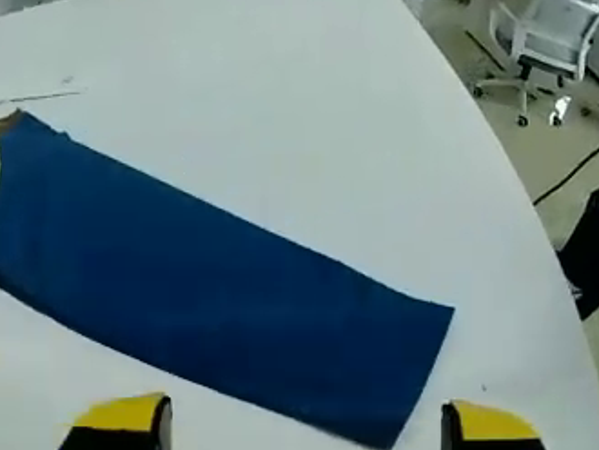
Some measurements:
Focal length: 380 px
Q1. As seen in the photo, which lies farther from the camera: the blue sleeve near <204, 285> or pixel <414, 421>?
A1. blue sleeve near <204, 285>

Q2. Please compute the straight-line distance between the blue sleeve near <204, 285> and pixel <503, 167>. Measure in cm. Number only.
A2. 26.8

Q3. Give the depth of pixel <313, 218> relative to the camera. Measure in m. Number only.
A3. 0.250

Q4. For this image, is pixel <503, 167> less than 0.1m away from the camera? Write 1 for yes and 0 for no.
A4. 0

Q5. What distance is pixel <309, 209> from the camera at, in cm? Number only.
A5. 25.6

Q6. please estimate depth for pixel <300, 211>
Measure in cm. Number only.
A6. 25.5

